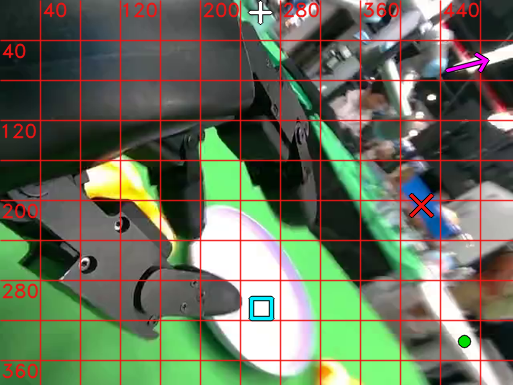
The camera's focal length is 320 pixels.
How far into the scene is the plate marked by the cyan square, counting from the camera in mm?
approximately 362 millimetres

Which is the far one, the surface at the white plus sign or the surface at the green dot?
the surface at the green dot

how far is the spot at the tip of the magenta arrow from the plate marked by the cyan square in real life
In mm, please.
approximately 5360 millimetres

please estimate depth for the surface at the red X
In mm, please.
approximately 1158 millimetres

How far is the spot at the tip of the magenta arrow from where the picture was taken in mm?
approximately 4272 millimetres

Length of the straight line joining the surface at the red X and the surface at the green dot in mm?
approximately 661 millimetres

